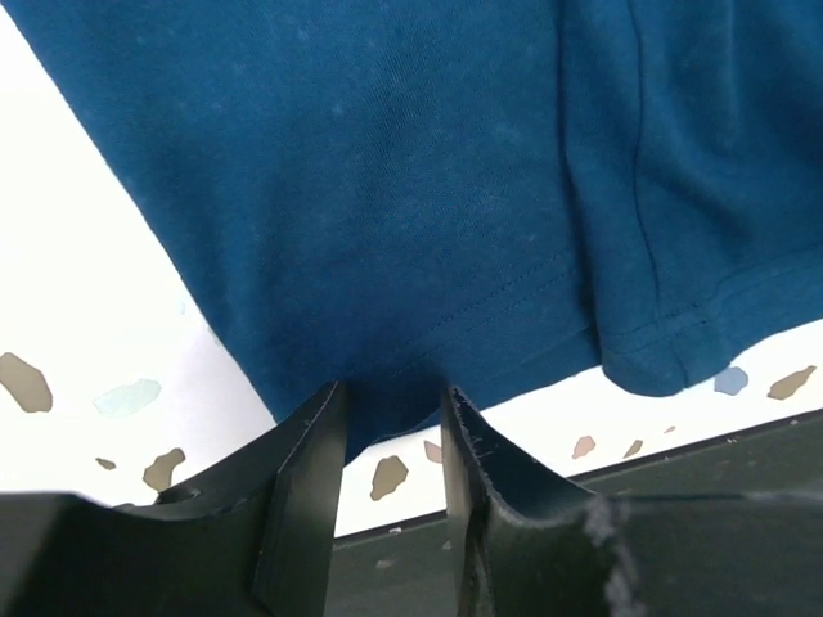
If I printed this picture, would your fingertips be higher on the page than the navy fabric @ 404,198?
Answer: No.
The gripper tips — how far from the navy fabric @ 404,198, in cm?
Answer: The Euclidean distance from the gripper fingertips to the navy fabric @ 404,198 is 5.7 cm.
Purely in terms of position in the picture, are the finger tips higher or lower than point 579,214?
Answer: In the picture, the finger tips appear lower than point 579,214.
